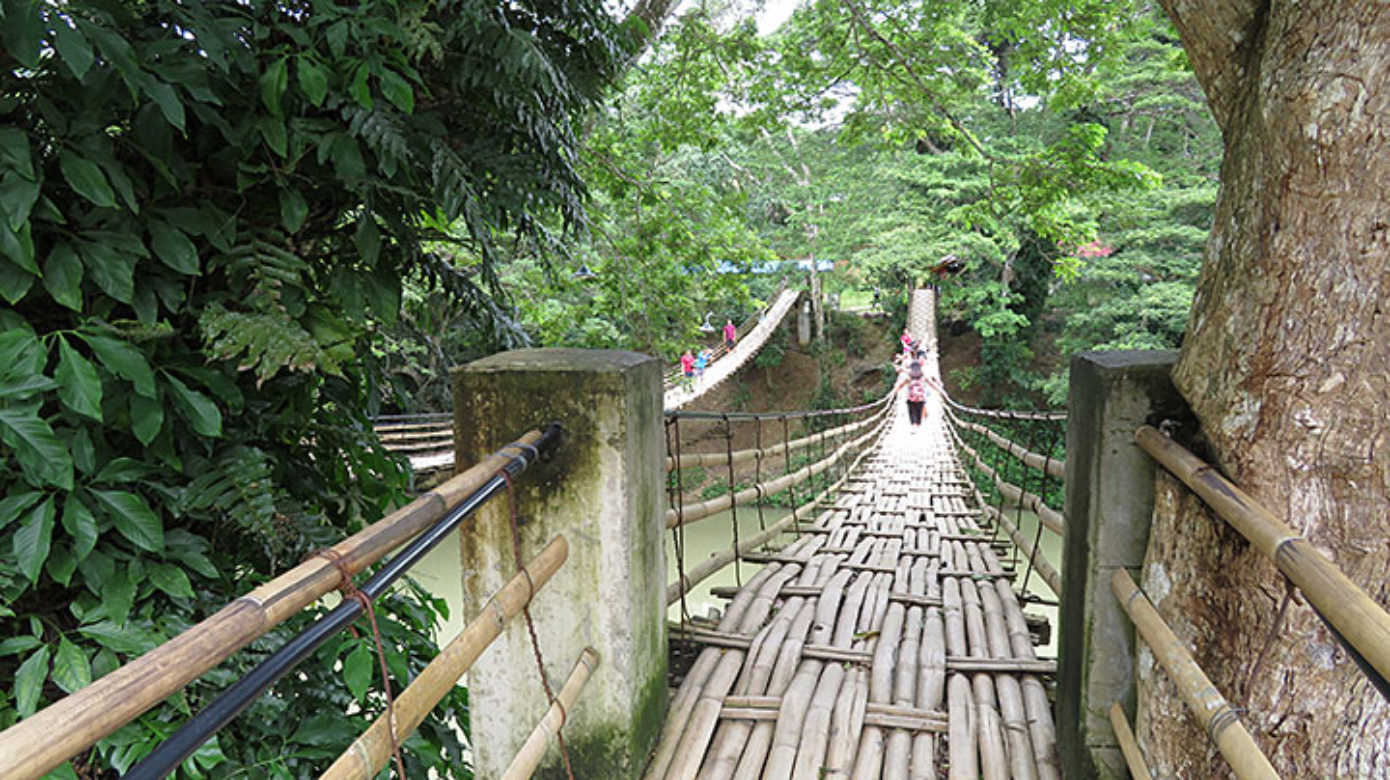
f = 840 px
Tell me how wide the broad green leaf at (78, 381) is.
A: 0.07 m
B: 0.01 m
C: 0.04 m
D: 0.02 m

A

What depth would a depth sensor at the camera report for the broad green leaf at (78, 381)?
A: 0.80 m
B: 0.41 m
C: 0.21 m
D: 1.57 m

D

